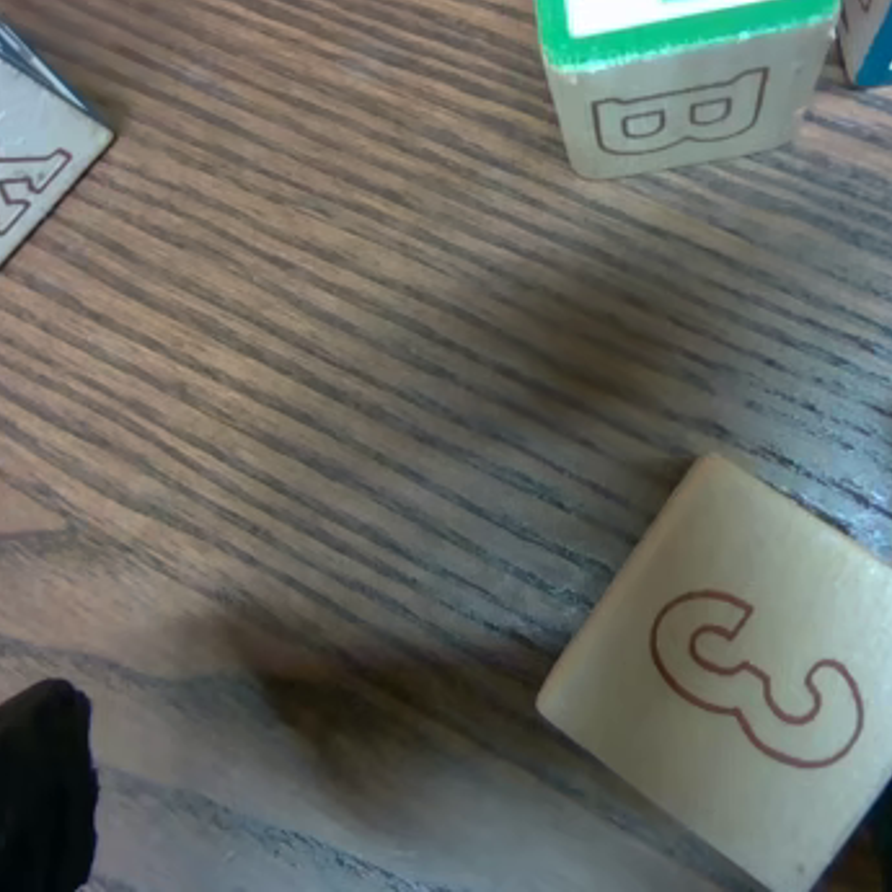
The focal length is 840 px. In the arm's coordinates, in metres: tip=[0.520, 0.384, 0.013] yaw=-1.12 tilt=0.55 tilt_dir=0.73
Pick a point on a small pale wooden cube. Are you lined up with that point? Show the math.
Small pale wooden cube: at (764, 663)
Where the gripper would land: (512, 700)
Error right in the image ≈ 0.028 m
Error up in the image ≈ 0.012 m
Image right, in the arm's axes = (cos(yaw), sin(yaw)) = (cos(-1.12), sin(-1.12)) = (0.436, -0.900)
Image up, in the arm's axes = (-sin(yaw), cos(yaw)) = (0.900, 0.436)
Move = error right × image right + error up × image up = 0.028 × (0.436, -0.900) + 0.012 × (0.900, 0.436) = (0.023, -0.020) m
New position = tip + move = (0.520, 0.384) + (0.023, -0.020) = (0.543, 0.364) m
Length of the move = √(0.023² + (-0.020)²) = 0.030 m
Lined up (within 0.02 m)? 0.030 ≥ 0.02, so no
